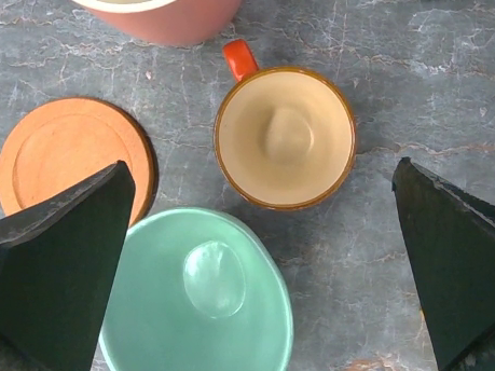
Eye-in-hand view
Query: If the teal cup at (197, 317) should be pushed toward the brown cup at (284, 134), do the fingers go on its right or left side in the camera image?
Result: left
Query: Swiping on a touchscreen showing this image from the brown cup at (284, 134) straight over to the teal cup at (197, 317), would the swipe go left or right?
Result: left
